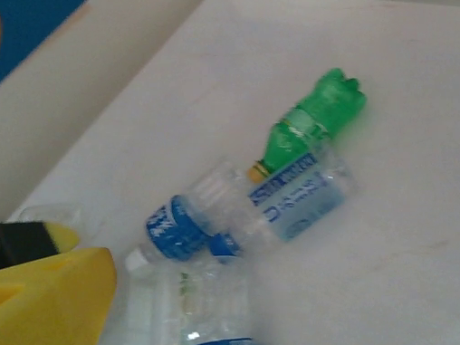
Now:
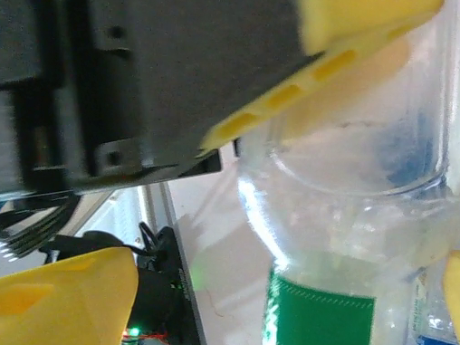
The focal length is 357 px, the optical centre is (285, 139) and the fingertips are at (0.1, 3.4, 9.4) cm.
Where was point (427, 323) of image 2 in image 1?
[187, 338]
